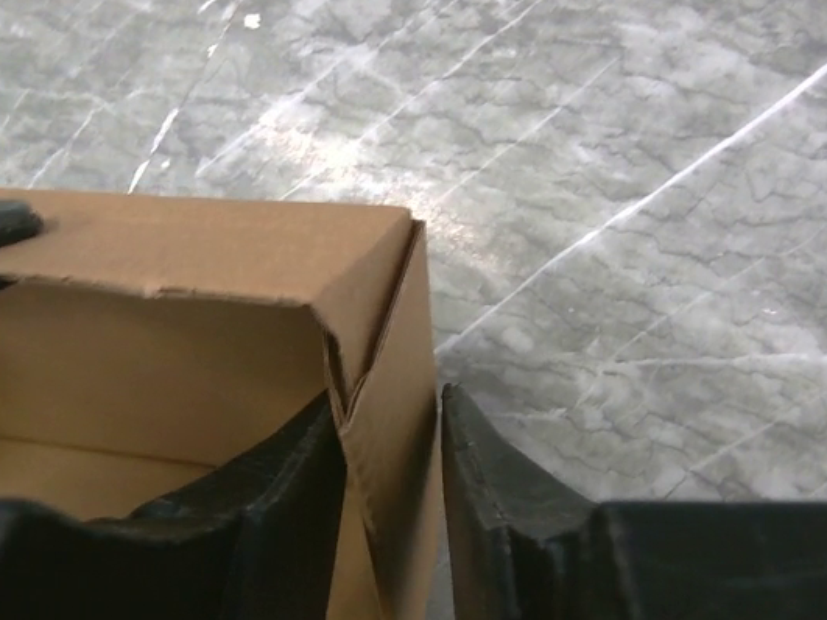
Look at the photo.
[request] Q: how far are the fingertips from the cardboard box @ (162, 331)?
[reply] About 65mm
